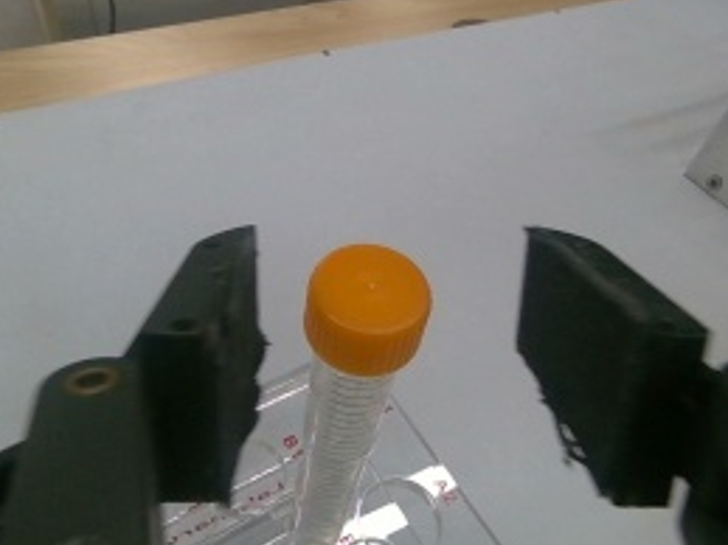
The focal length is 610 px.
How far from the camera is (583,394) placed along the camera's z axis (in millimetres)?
87

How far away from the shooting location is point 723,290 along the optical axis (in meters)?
0.289

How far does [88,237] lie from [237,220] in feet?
0.213

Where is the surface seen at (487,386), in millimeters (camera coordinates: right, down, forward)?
(47, 43, 237)

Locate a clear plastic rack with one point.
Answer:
(414, 526)

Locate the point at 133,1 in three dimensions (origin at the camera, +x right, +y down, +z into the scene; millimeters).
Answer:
(-687, -807, 1762)

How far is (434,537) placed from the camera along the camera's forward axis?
7.68 inches

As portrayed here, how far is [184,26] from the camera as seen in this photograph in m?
0.424

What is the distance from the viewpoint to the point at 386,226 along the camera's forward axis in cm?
28.9

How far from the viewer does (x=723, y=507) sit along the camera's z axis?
6.8 centimetres

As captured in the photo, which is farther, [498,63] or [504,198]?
[498,63]

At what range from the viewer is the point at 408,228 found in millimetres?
289

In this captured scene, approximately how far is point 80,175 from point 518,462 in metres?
0.230

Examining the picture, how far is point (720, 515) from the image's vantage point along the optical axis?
0.068 m

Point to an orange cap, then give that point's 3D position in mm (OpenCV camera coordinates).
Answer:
(366, 301), at (0, 5, 99)

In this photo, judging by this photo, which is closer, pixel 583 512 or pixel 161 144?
pixel 583 512

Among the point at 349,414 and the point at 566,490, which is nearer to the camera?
the point at 349,414

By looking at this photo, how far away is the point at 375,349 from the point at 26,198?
9.26 inches

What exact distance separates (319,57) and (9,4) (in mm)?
1754
